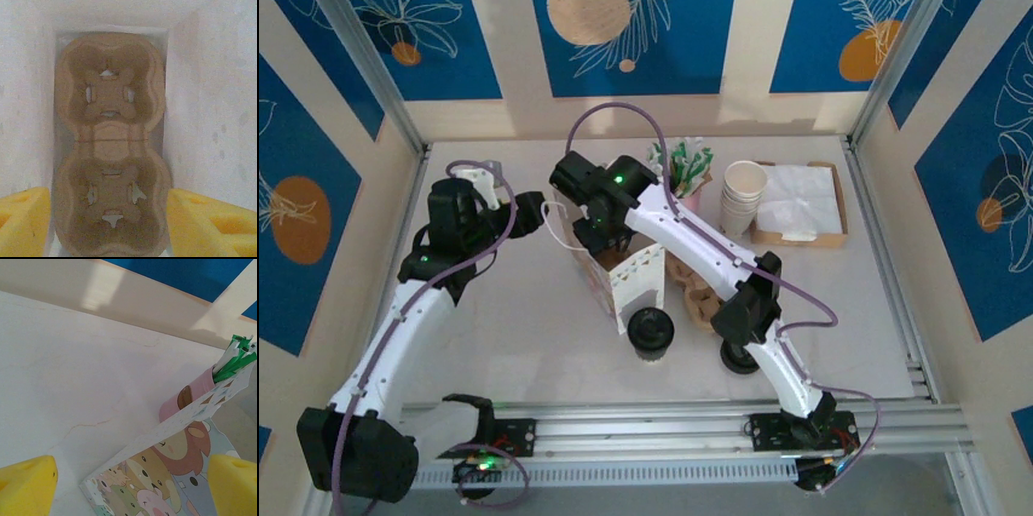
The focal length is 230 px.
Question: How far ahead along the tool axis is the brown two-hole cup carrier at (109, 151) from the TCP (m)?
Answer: 0.112 m

